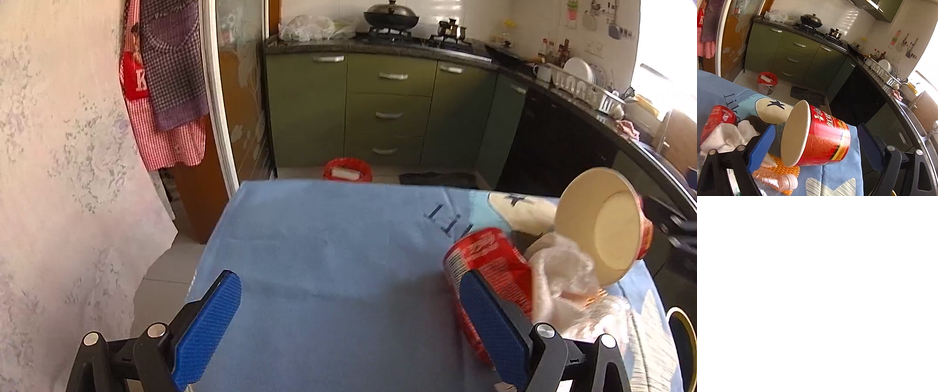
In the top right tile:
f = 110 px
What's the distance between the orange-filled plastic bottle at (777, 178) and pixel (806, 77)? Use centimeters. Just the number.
142.9
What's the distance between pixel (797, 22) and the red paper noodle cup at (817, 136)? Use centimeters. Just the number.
167.0
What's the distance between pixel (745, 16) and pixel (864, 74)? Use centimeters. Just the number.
131.8
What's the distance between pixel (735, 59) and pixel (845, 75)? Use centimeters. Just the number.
129.6
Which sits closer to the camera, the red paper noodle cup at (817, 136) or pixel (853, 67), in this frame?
red paper noodle cup at (817, 136)
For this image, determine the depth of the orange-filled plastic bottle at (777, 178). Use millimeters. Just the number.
142
